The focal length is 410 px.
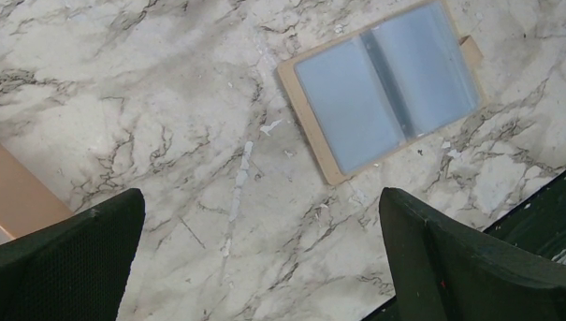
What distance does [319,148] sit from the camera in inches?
12.62

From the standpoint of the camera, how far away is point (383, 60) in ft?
1.036

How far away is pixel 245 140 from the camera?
0.314m

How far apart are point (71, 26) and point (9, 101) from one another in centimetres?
6.8

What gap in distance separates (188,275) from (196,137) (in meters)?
0.105

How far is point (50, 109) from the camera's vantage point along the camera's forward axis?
28.6cm

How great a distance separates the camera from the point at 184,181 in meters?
0.306

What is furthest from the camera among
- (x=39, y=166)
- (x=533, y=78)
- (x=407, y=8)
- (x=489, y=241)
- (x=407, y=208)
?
(x=533, y=78)

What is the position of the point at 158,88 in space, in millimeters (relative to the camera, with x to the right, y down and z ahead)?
(-93, -54, 299)

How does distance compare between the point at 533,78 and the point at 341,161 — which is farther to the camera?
the point at 533,78

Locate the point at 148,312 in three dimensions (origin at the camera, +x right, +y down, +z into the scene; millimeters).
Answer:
(-101, 113, 305)

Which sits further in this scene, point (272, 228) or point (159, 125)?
point (272, 228)

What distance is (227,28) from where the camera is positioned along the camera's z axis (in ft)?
1.007

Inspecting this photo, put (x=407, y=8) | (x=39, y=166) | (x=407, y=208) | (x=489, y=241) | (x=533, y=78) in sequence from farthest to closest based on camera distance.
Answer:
(x=533, y=78), (x=407, y=8), (x=39, y=166), (x=407, y=208), (x=489, y=241)

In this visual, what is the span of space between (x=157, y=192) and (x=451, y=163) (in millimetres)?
244

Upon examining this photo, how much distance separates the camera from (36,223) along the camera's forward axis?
23.5 centimetres

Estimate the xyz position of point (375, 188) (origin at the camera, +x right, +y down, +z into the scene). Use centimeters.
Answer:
(7.6, 2.3, 33.6)

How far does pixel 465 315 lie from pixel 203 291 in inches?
10.12

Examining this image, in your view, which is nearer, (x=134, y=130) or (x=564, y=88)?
(x=134, y=130)

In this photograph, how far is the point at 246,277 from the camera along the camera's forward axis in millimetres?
318

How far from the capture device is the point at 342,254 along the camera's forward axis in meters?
0.333

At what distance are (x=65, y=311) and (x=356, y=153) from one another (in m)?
0.257

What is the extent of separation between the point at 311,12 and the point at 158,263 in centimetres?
22.7
